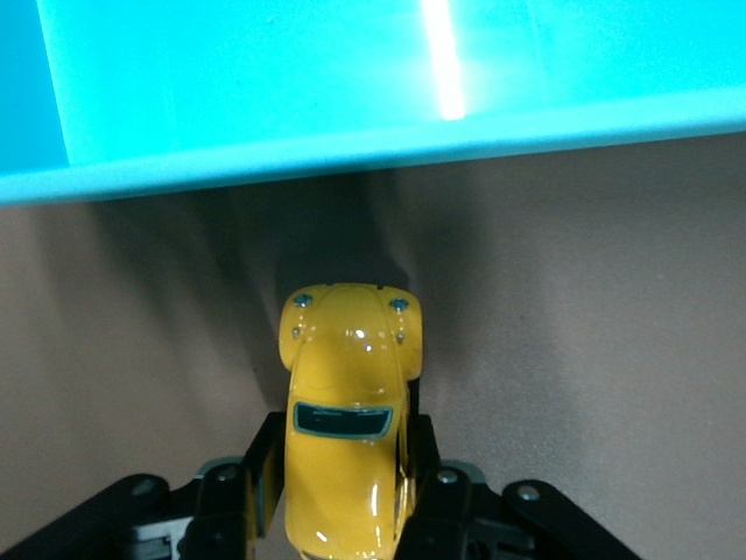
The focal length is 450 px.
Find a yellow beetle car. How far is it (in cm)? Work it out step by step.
Position in the image: (346, 426)
Edges: (287, 423), (407, 420)
Span in the image = sqrt((407 - 287)^2 + (423 - 420)^2) = 120 px
Physical span ≈ 3.7 cm
Depth = focal length * physical span / span in the image = 450 * 3.7 / 120 = 13.9 cm
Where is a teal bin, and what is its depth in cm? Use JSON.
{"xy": [385, 146], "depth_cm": 9.3}
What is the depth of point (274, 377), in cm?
17.2
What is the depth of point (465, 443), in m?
0.171
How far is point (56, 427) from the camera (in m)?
0.184
